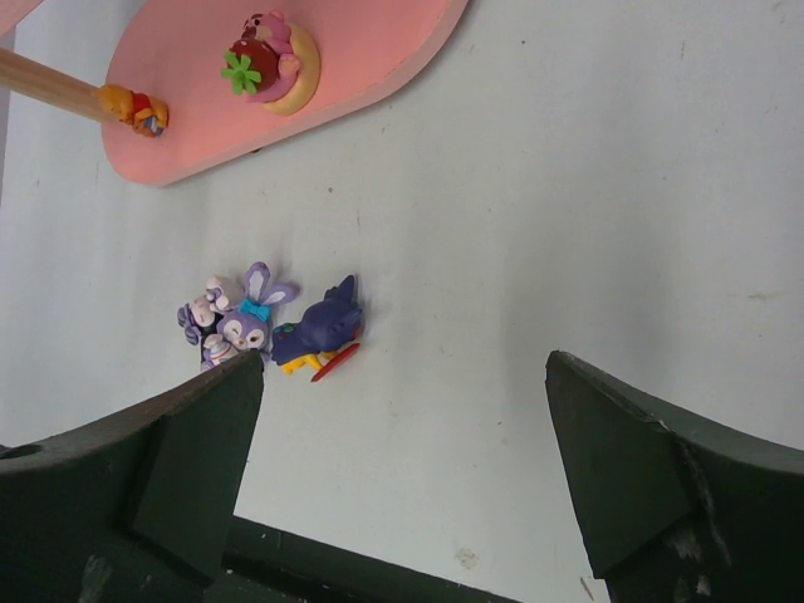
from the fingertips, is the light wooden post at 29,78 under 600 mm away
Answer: yes
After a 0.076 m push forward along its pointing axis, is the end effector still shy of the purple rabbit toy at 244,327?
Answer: yes
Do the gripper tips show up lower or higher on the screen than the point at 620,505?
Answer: higher
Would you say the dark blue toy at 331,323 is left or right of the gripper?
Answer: left
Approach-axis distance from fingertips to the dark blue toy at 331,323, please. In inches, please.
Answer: 4.0
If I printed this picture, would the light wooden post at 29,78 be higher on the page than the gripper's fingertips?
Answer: yes
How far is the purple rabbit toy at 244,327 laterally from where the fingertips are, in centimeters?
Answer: 11.6 left
